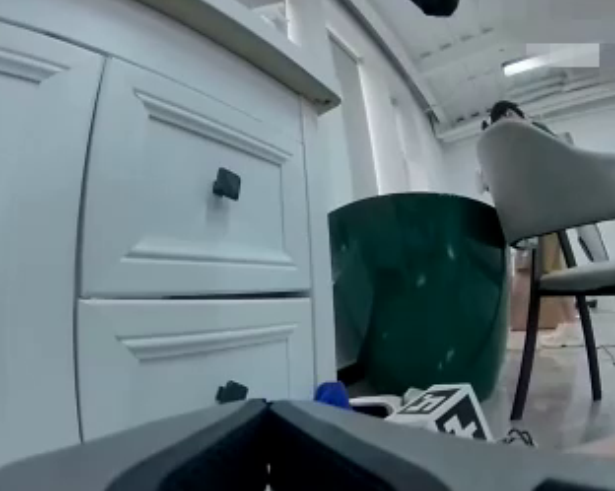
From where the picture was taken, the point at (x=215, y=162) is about 32.0 cm away.
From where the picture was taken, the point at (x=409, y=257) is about 86.3 cm away.
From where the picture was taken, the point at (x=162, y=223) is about 25.8 cm away.
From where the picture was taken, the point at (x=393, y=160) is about 265.2 cm away.
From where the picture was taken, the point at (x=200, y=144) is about 30.4 cm away.
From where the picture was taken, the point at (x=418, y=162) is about 315.8 cm away.
